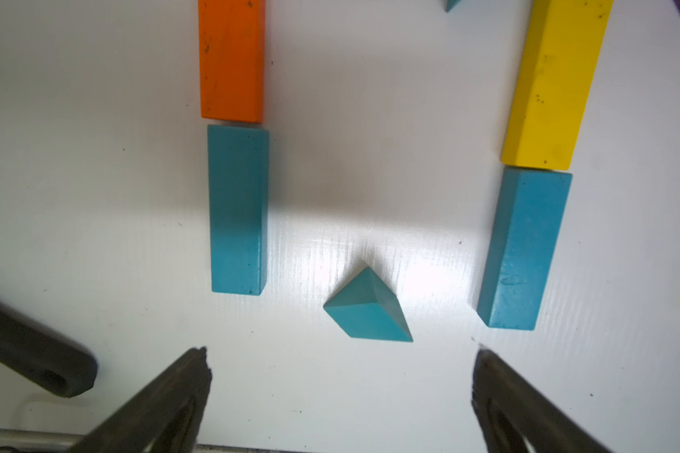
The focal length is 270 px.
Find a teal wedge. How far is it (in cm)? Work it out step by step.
Position in the image: (366, 309)
Edge pixels: (345, 286), (395, 340)
Size in pixels = sqrt((395 - 345)^2 + (340 - 286)^2) = 74 px
True size: about 4.1 cm
Distance from the camera = focal length * true size / size in pixels = 270 * 4.1 / 74 = 15.0 cm
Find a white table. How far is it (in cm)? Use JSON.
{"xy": [79, 179], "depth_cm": 16.1}
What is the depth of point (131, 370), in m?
0.189
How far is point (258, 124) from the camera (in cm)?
15.2
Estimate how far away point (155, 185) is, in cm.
16.1
